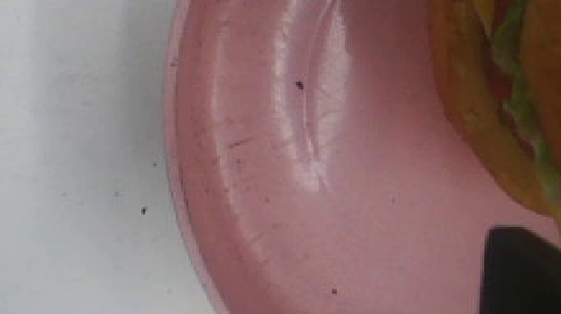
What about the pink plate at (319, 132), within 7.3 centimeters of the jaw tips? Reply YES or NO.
NO.
